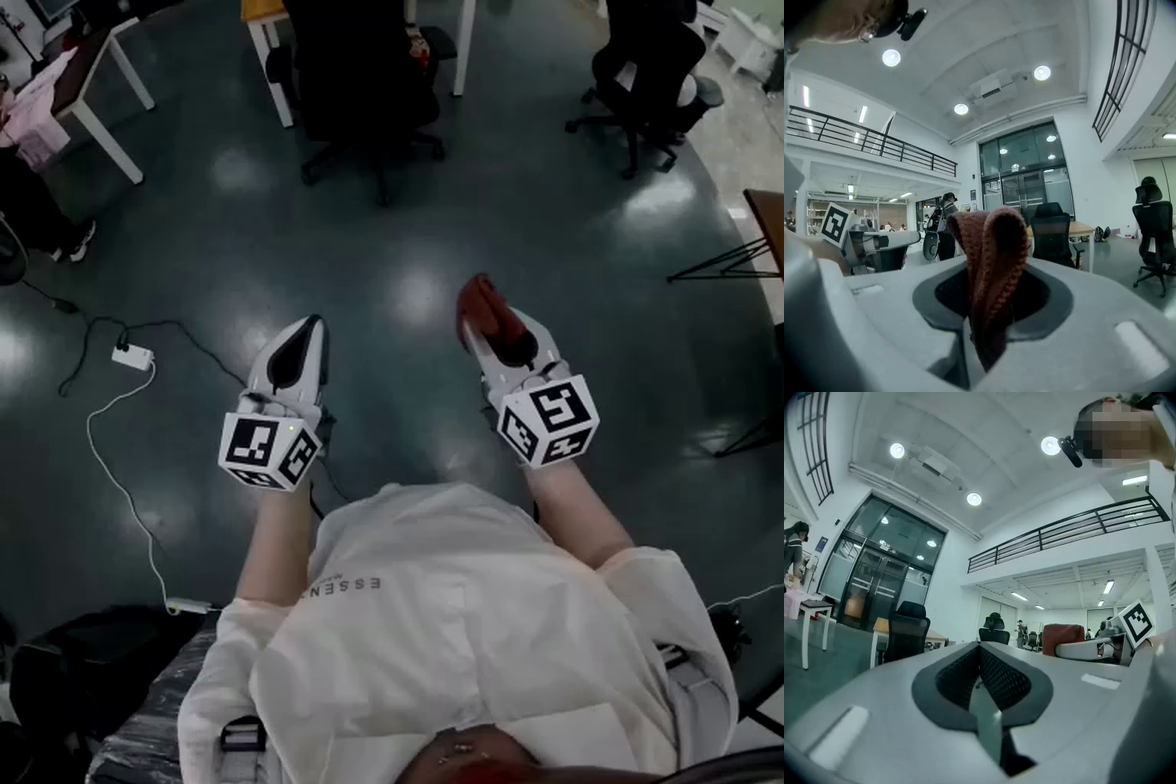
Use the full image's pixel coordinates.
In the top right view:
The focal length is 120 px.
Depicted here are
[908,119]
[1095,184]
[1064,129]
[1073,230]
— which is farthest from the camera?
[908,119]

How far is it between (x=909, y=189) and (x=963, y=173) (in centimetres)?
260.5

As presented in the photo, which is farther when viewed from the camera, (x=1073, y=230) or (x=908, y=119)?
(x=908, y=119)

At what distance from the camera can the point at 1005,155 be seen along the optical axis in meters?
4.58

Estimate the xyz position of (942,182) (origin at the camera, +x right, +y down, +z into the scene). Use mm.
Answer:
(-1474, -528, 4561)

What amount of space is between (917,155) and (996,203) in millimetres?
3528

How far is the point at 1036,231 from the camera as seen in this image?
1.34 meters

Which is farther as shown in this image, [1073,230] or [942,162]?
[942,162]

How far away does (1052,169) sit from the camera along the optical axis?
3507 mm

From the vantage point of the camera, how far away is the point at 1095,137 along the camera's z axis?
95.88 inches

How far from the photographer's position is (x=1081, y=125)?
268.3 cm

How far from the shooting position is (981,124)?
451.5cm

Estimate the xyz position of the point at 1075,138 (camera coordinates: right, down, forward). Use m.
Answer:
(3.075, -1.953, 2.840)

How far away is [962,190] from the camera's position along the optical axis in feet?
17.11

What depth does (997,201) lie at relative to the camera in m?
4.58

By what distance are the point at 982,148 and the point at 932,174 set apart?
2610mm

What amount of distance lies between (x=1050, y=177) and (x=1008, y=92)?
10.951 ft

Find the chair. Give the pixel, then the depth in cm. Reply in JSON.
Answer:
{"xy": [1053, 233], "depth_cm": 121.3}
